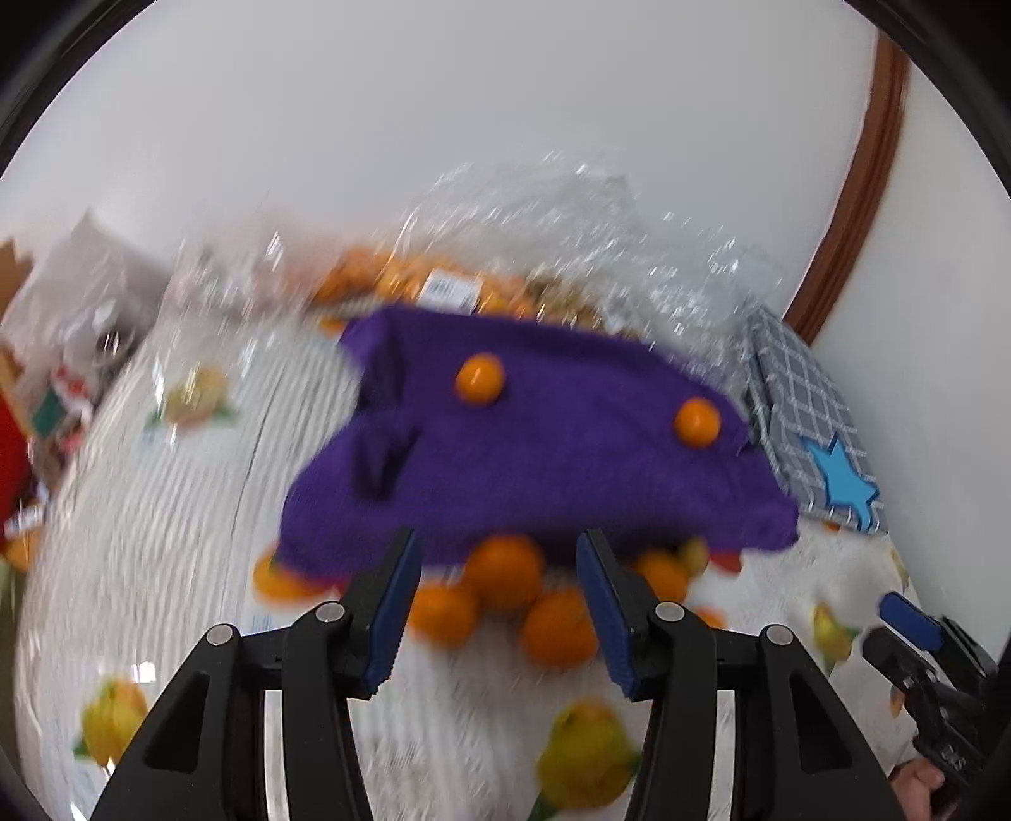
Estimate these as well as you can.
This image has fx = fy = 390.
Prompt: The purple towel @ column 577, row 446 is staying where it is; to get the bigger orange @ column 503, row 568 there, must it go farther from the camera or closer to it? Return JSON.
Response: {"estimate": "farther"}

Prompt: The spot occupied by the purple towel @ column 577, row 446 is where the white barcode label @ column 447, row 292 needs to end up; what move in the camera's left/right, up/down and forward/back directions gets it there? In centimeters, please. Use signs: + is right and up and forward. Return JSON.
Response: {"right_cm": 11.0, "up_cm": -15.2, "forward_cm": -8.1}

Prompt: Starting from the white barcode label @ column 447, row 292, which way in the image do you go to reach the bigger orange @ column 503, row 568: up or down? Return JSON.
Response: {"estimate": "down"}

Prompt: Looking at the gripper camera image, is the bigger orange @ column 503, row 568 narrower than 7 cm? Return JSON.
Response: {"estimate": true}

